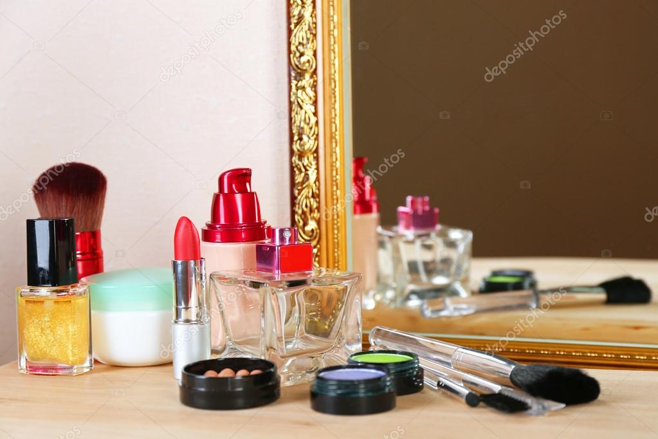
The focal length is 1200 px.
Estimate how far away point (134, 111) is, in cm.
75.9
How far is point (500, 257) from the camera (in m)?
0.69
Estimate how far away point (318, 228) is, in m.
0.72
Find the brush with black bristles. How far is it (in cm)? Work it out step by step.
Location: (495, 368)
Edges: (371, 334), (598, 396)
Size in pixels = √((598 - 371)² + (396 - 334)²) = 235 px
Physical size ≈ 11.7 cm
Distance = focal length × physical size / size in pixels = 1200 × 11.7 / 235 = 59.7 cm
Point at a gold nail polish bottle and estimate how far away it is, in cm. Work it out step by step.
Location: (53, 303)
Edges: (49, 219), (56, 374)
Size in pixels = √((56 - 49)² + (374 - 219)²) = 155 px
Physical size ≈ 8.4 cm
Distance = focal length × physical size / size in pixels = 1200 × 8.4 / 155 = 65.0 cm
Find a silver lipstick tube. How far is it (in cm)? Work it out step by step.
Location: (190, 315)
Edges: (178, 379), (190, 261)
Size in pixels = √((190 - 178)² + (379 - 261)²) = 119 px
Physical size ≈ 6.2 cm
Distance = focal length × physical size / size in pixels = 1200 × 6.2 / 119 = 62.5 cm
